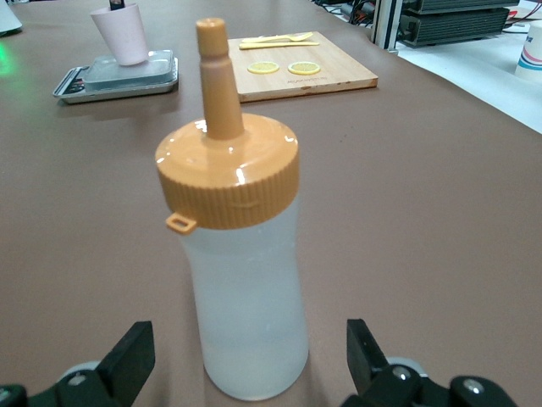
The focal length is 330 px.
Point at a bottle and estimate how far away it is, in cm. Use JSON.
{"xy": [229, 165], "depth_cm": 10.7}
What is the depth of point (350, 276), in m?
0.264
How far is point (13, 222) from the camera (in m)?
0.329
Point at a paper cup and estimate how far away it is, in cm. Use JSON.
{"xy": [119, 25], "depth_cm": 51.5}
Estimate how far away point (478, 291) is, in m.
0.249
